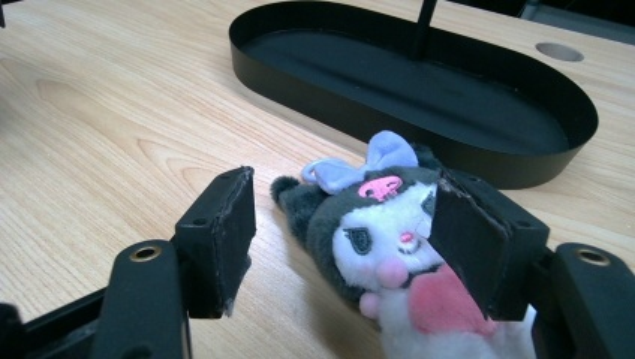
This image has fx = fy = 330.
Looking at this photo, is the toy located at <375, 240> or the surface at <152, 244> farther from where the picture was taken?
toy located at <375, 240>
Which is farther out, the surface at <426, 220> or the surface at <289, 103>?
surface at <289, 103>
Compute the norm of the vector from the surface at <107, 165> to the toy located at <375, 240>. (in cm) Digits only.
17.3
